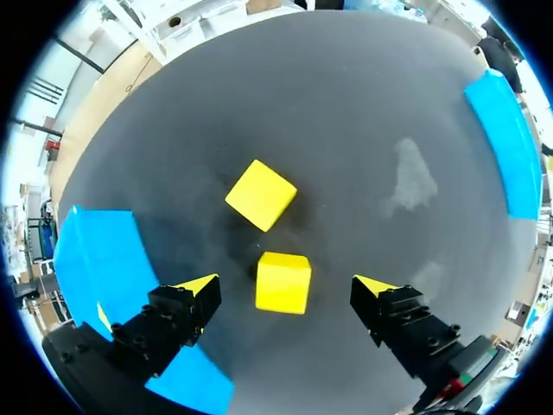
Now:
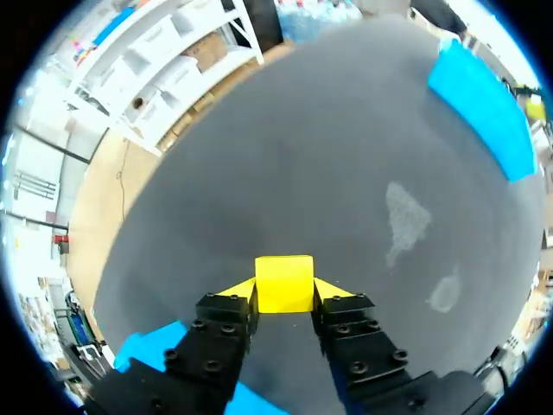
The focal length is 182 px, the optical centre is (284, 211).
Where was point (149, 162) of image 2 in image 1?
hidden
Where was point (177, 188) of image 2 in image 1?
[192, 73]
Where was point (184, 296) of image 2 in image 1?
[150, 182]
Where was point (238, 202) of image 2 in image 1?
[250, 94]
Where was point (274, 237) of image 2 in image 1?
[274, 134]
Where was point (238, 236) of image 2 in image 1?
[236, 124]
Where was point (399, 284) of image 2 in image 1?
[389, 242]
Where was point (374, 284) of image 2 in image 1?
[365, 227]
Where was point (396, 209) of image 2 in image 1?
[406, 162]
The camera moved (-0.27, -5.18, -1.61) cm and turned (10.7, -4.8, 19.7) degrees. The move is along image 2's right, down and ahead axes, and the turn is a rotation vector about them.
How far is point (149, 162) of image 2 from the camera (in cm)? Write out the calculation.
Same point in image 1: hidden, so can't triangulate
Depth ≈ 109.2 cm
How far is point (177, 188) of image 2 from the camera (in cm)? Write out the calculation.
Same point in image 1: (192, 73)
Lens distortion: too large to triangulate
Depth ≈ 17.8 cm
